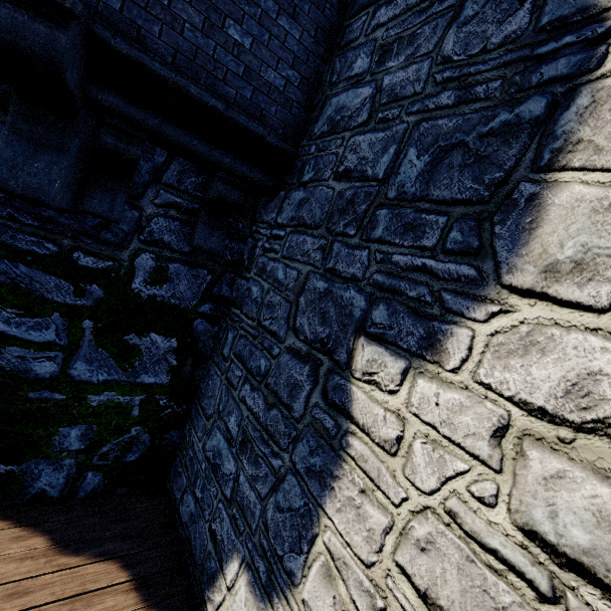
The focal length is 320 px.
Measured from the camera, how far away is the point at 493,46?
1.86m

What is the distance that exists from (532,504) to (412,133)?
221 cm

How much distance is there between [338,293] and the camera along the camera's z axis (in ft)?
8.11

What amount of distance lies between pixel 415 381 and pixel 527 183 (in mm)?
1151

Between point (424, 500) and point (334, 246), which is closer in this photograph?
point (424, 500)

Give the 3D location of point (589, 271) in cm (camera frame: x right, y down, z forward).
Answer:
(116, -14, 130)

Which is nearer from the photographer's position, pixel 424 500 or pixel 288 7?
pixel 424 500

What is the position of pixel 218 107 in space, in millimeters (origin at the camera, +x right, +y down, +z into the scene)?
(-773, -1771, 2893)

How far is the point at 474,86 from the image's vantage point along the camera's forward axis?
1905 millimetres

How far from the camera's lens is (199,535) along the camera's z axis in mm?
3389

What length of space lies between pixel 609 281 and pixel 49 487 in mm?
5164

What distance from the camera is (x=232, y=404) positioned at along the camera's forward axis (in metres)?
3.42

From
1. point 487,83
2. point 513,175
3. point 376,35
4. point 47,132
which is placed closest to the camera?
point 513,175

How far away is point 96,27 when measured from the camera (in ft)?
7.68

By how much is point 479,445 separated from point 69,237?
365 cm

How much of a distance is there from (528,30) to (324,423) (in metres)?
2.62

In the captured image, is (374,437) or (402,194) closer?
(374,437)

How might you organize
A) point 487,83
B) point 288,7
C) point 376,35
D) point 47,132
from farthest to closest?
point 288,7 → point 376,35 → point 47,132 → point 487,83

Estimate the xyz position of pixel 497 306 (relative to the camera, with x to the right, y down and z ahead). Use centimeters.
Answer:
(93, 0, 154)

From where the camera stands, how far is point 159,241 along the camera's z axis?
11.4 feet

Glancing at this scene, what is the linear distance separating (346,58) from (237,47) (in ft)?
3.34

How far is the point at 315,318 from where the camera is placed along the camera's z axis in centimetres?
263

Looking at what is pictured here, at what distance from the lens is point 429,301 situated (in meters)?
1.84
